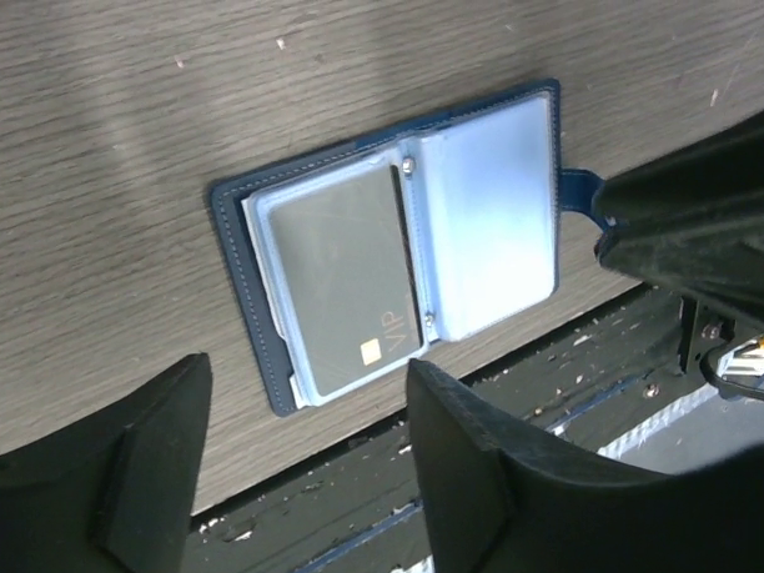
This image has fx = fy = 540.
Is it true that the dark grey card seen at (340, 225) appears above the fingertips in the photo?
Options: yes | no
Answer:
yes
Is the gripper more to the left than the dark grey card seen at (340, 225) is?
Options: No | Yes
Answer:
Yes
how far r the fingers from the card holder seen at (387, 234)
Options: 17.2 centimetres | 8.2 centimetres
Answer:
8.2 centimetres
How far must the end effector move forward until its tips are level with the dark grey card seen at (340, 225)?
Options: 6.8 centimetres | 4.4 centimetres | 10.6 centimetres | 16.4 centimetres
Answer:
6.8 centimetres
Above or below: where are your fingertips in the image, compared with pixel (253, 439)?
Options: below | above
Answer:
above
